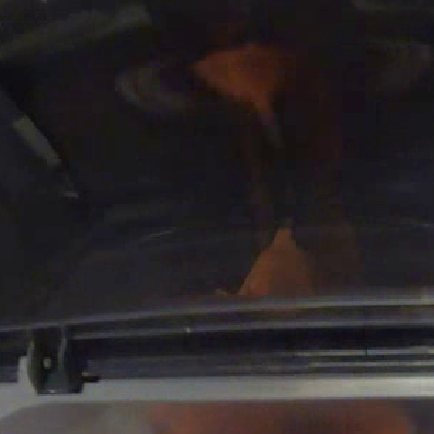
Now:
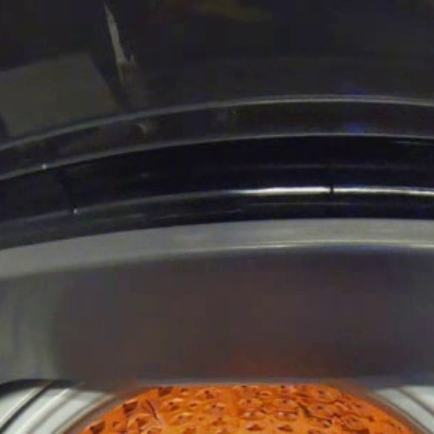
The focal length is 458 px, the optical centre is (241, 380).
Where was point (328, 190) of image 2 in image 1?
[373, 355]
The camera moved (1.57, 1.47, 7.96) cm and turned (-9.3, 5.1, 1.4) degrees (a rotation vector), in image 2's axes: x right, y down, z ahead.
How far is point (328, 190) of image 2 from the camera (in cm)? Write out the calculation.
Same point in image 1: (373, 355)
Lens distortion: too large to triangulate
Depth ≈ 11.4 cm
